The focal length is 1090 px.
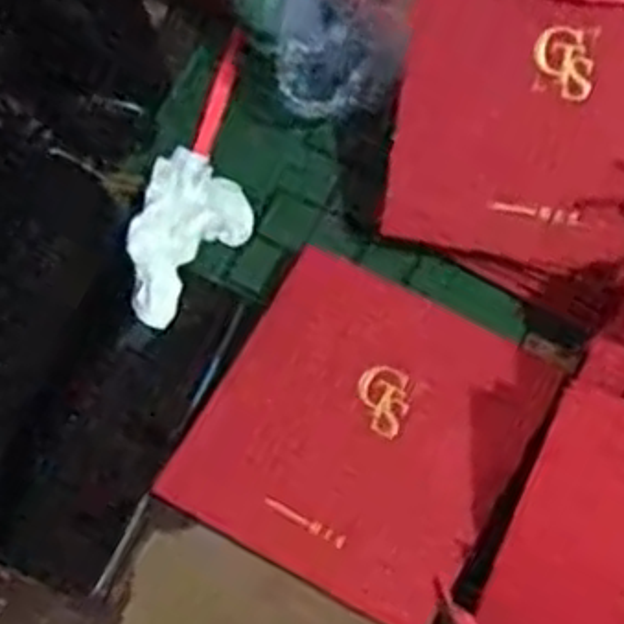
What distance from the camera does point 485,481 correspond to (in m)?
0.478

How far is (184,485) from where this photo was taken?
1.613 ft

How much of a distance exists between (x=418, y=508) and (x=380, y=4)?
27.3 cm

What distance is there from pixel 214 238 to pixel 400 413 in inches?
5.34

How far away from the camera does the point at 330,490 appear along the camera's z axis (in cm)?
48.9

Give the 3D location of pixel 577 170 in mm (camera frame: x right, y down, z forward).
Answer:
(120, -64, 496)

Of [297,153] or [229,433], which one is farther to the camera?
[297,153]

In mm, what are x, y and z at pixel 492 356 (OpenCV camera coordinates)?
(82, 20, 493)

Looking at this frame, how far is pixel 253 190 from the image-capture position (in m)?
0.586

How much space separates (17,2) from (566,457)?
34.4 centimetres

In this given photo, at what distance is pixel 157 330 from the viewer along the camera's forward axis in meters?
0.538

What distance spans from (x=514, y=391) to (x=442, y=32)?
0.162 metres

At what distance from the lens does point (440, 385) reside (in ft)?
1.618

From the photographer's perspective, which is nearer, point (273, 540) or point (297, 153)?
point (273, 540)

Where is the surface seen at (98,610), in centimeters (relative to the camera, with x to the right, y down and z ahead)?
(-9.8, 13.8, 50.4)

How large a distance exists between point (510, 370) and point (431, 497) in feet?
0.223

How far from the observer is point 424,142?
0.505 metres

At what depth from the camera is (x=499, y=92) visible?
49.8 centimetres

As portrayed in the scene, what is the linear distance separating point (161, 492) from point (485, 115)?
22.3cm

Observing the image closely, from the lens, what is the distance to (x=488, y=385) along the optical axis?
0.490 metres
